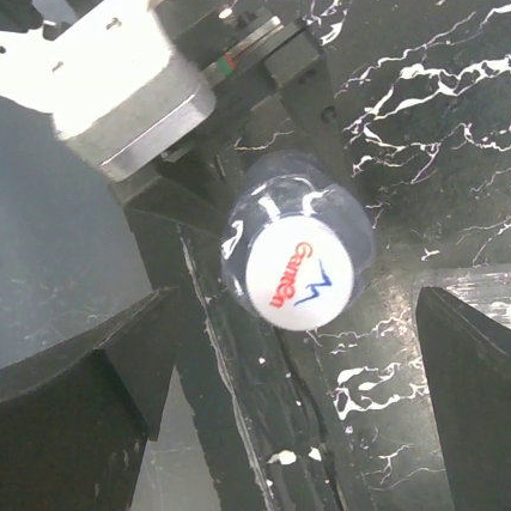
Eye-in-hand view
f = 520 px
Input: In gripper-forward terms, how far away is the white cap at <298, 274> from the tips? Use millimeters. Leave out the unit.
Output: 6
